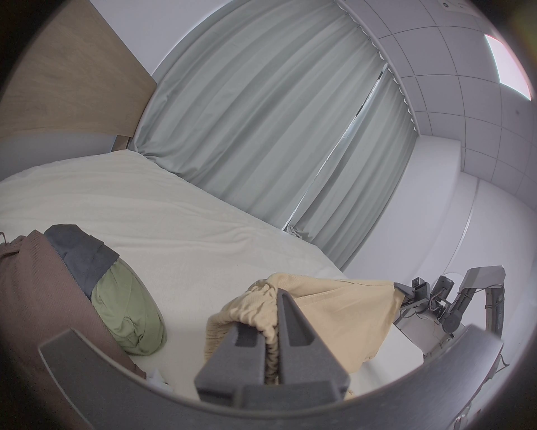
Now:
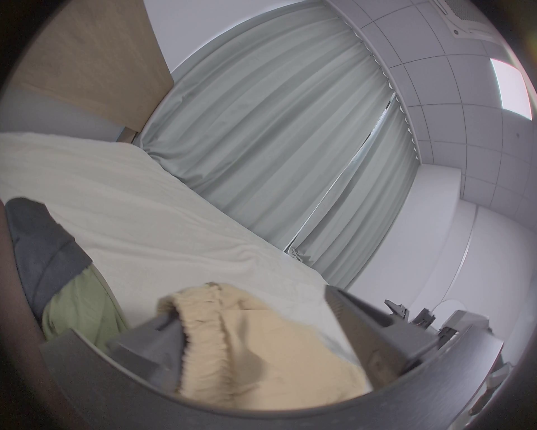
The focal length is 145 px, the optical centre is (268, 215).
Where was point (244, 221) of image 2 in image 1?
[241, 205]
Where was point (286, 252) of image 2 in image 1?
[285, 230]
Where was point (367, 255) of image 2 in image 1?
[367, 228]
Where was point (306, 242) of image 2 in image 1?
[303, 220]
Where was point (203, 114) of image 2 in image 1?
[189, 110]
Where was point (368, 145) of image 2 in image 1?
[360, 119]
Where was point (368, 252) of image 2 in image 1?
[367, 225]
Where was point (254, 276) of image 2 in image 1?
[248, 253]
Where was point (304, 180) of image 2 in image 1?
[296, 160]
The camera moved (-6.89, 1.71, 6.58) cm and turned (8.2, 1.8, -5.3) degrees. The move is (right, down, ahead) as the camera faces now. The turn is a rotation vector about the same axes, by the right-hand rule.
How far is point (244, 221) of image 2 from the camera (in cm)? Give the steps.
In image 1: (241, 205)
Lens distortion: small
With the camera's turn undone = (241, 205) rotated by (-8.2, -1.8, 5.3) degrees = (236, 223)
Parallax in x = 236 - 244 = -8 px, too small to triangulate
Depth by eye: about 110.3 cm
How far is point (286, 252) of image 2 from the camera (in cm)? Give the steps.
In image 1: (285, 230)
Lens distortion: small
With the camera's turn undone = (285, 230) rotated by (-8.2, -1.8, 5.3) degrees = (278, 253)
Parallax in x = 278 - 286 = -8 px, too small to triangulate
Depth by eye: about 131.8 cm
